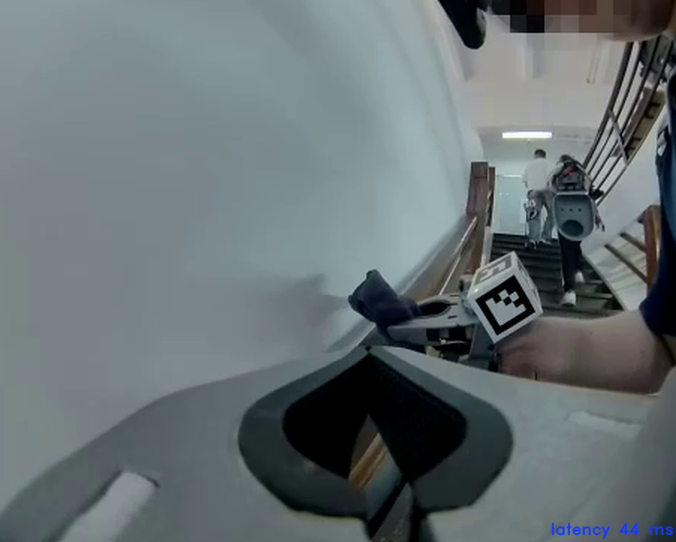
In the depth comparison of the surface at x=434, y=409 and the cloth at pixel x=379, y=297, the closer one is the surface at x=434, y=409.
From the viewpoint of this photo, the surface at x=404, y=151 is 53.9 cm away.
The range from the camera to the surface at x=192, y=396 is 6.9 cm.
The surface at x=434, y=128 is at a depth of 73.4 cm.
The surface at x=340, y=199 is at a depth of 36.0 cm.
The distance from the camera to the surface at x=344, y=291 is 40.4 cm.
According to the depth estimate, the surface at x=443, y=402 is 6.3 cm from the camera.
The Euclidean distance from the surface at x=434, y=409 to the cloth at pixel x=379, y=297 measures 24.0 cm.
